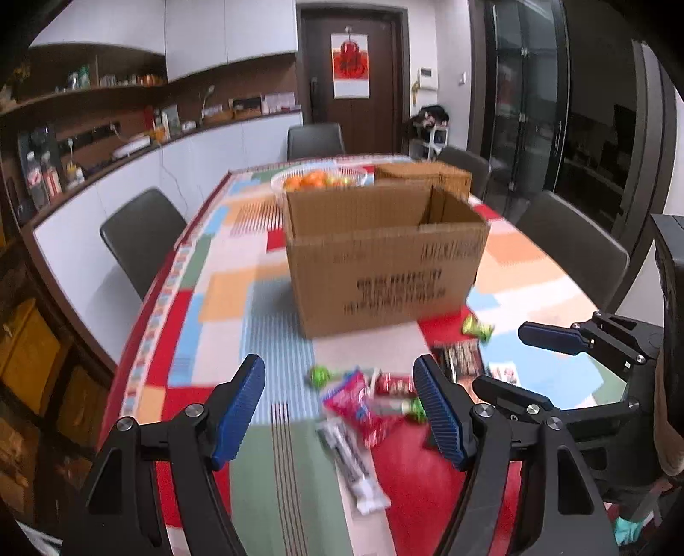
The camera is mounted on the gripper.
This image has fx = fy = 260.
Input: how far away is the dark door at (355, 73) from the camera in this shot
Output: The distance from the camera to the dark door at (355, 73) comes out to 1751 mm.
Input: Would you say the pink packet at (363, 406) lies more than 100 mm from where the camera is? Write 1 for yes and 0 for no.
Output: 1
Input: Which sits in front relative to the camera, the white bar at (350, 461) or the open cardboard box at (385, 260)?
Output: Out of the white bar at (350, 461) and the open cardboard box at (385, 260), closest to the camera is the white bar.
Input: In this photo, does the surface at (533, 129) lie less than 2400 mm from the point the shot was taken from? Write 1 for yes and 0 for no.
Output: 1
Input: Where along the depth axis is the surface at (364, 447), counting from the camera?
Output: The surface at (364, 447) has a depth from the camera of 226 mm.
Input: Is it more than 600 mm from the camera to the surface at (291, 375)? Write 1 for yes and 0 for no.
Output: 0
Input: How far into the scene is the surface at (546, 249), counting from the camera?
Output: In camera coordinates, the surface at (546, 249) has a depth of 539 mm.
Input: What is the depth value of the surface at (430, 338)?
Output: Looking through the camera, the surface at (430, 338) is about 325 mm away.
